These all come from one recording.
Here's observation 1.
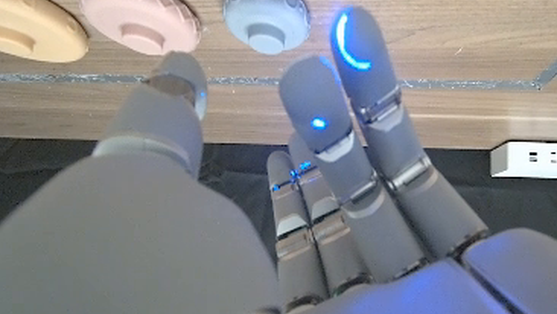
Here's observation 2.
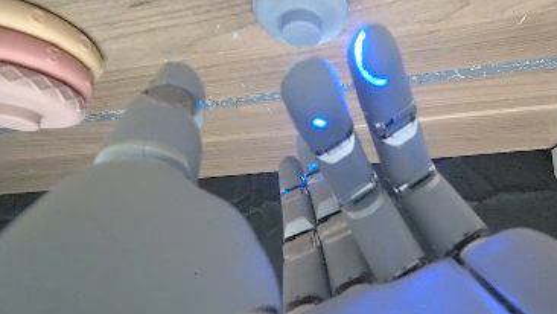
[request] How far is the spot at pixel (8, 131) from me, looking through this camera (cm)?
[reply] 47.7 centimeters
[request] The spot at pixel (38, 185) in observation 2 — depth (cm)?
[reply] 71.5 centimeters
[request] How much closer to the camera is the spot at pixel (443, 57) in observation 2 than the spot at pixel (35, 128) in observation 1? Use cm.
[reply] 38.6 centimeters
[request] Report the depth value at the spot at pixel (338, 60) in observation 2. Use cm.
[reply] 29.8 centimeters
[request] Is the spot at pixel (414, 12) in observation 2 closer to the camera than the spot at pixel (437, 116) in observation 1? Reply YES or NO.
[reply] YES
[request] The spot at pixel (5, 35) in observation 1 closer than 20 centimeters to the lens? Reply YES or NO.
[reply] NO
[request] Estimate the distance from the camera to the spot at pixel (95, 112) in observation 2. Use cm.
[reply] 41.4 centimeters
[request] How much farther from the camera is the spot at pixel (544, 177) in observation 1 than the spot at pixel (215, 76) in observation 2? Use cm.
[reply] 19.7 centimeters
